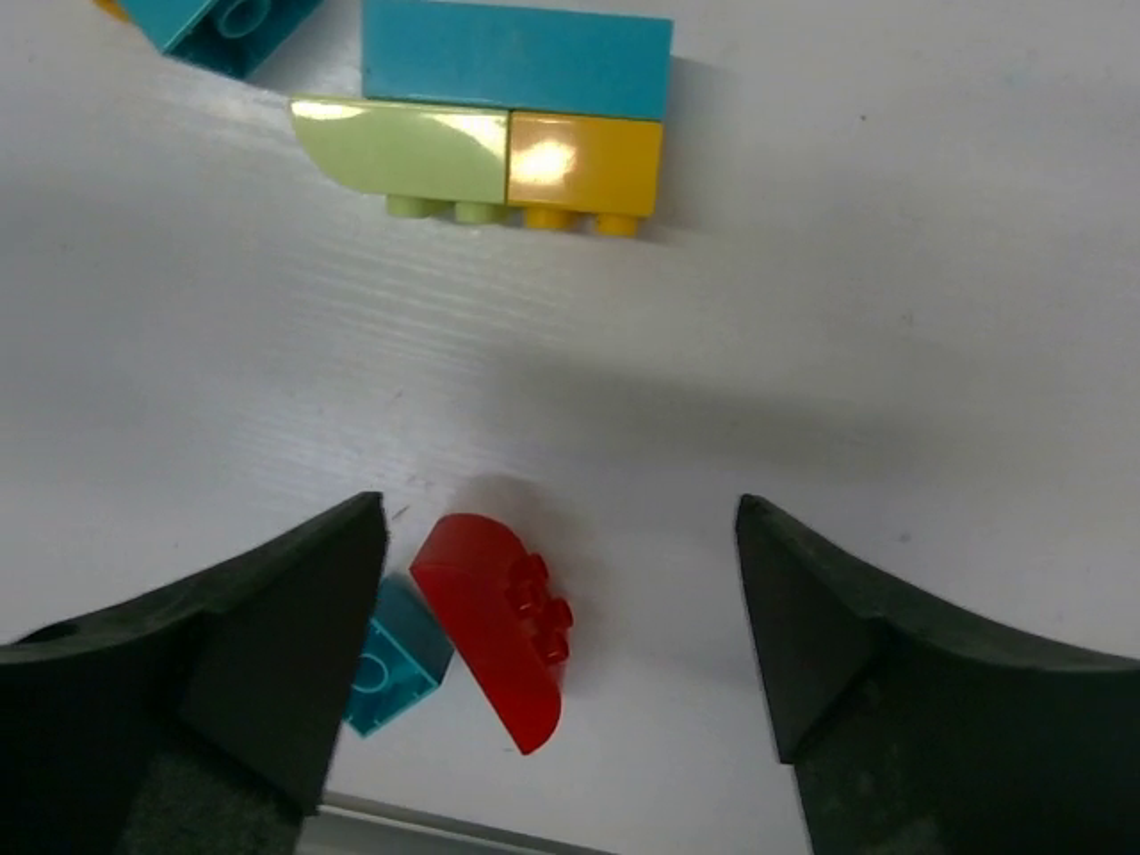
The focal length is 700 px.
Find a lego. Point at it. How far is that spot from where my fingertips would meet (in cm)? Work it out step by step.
Where the fingertips would meet: pixel (557, 512), depth ≈ 14.9 cm
Lego: pixel (512, 57), depth ≈ 14.1 cm
Ahead = object depth - fingertip depth = 14.1 - 14.9 = -0.8 cm
Right of the fingertips ≈ -0.9 cm
Down from the fingertips ≈ -9.3 cm
Straight-line distance = √(ahead² + right² + down²) = √((-0.8)² + (-0.9)² + (-9.3)²) = 9.4 cm
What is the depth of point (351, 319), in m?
0.190
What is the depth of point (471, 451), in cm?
19.8
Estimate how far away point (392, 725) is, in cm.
22.7
